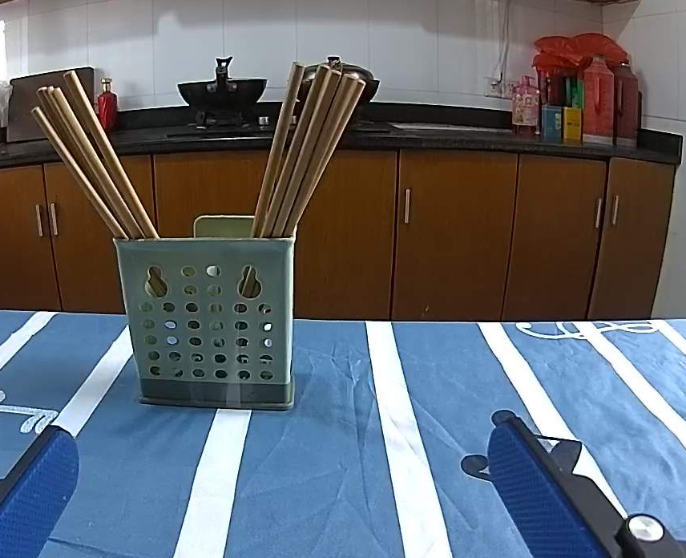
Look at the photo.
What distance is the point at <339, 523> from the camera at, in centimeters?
28.0 centimeters
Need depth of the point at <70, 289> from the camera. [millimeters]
1527 millimeters
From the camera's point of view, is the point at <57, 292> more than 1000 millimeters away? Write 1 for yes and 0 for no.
1
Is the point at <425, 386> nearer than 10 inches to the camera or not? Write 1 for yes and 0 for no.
0
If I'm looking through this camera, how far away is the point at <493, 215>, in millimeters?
1617 millimeters
